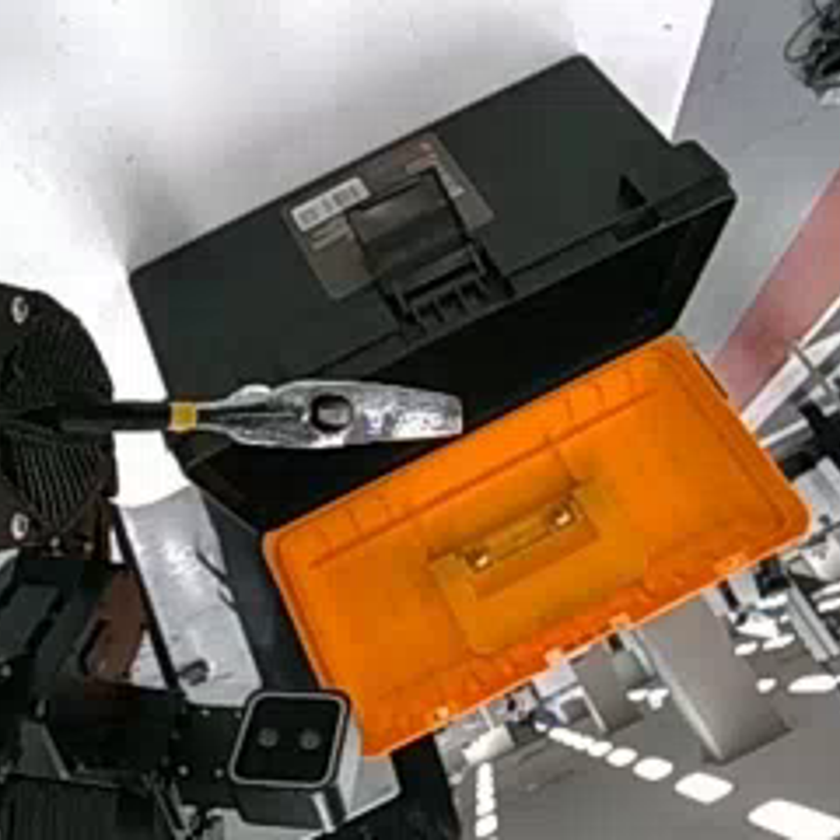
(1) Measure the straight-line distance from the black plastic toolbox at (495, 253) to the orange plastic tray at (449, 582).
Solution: Roughly 261 mm.
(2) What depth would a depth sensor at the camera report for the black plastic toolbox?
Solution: Roughly 429 mm.
